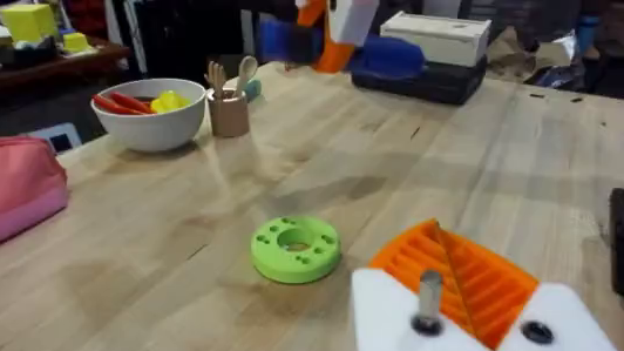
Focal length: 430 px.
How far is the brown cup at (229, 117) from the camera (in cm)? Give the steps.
Physical span ≈ 7.1 cm
Edges: (225, 89), (232, 137)
Apparent span = √((232 - 225)² + (137 - 89)²) = 49 px
Distance = focal length · physical span / apparent span = 430 · 7.1 / 49 = 62.3 cm
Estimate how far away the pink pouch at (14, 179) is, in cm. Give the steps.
Physical span ≈ 11.1 cm
Edges: (14, 136), (14, 234)
Apparent span = 234 - 136 = 98 px
Distance = focal length · physical span / apparent span = 430 · 11.1 / 98 = 48.7 cm
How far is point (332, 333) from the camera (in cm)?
35.6
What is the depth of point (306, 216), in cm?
49.3
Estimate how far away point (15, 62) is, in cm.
125.5
